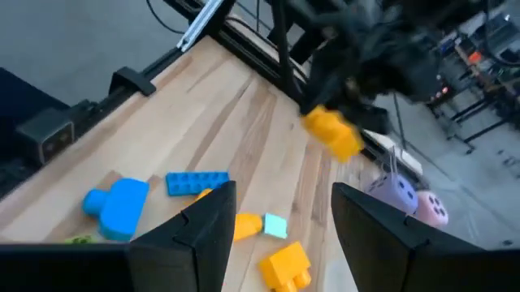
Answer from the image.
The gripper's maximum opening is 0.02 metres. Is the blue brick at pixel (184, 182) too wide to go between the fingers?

yes

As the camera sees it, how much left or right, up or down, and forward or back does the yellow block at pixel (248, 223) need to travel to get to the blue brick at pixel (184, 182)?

0.088 metres to the left, 0.055 metres up and 0.003 metres forward

